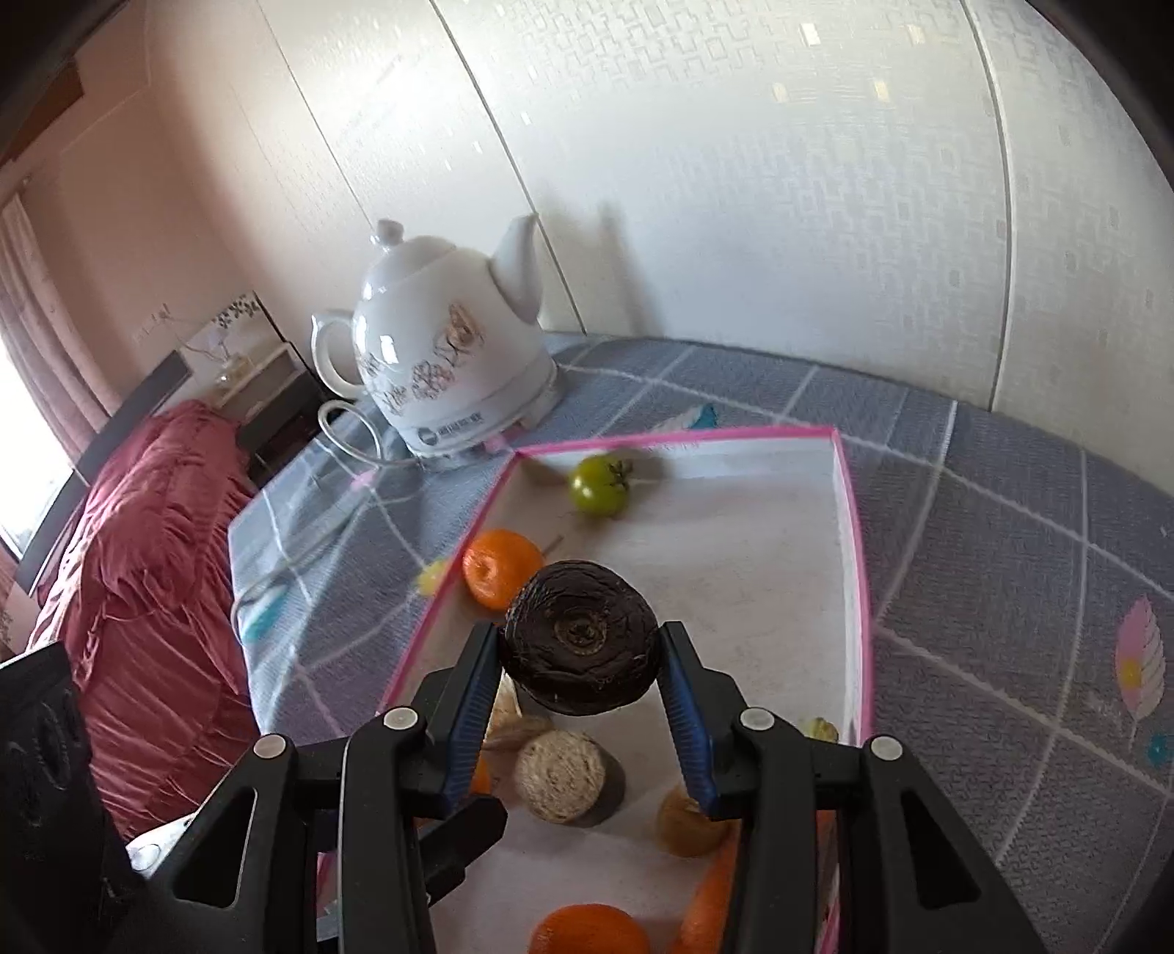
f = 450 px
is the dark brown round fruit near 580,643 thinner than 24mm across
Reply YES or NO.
NO
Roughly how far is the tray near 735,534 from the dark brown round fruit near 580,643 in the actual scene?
128mm
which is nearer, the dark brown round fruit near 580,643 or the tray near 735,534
The dark brown round fruit
